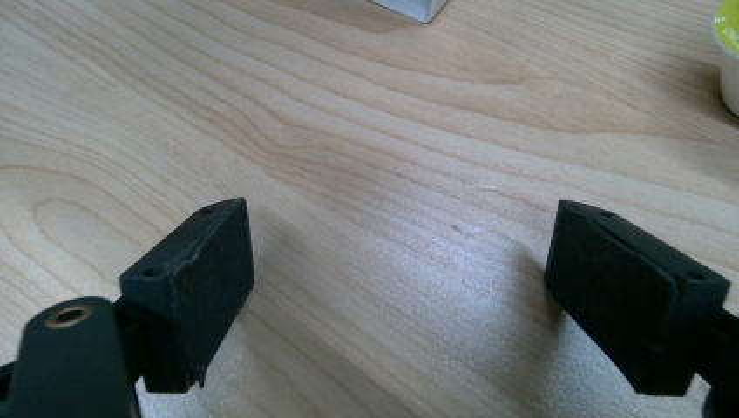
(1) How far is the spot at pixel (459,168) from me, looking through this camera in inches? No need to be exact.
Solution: 5 inches
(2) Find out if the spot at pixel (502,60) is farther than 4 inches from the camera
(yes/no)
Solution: yes
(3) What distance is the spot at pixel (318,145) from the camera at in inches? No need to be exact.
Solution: 5 inches
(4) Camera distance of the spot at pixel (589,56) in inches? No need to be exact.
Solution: 6 inches
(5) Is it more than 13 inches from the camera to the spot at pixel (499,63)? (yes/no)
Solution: no
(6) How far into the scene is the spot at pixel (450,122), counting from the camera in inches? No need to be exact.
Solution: 5 inches
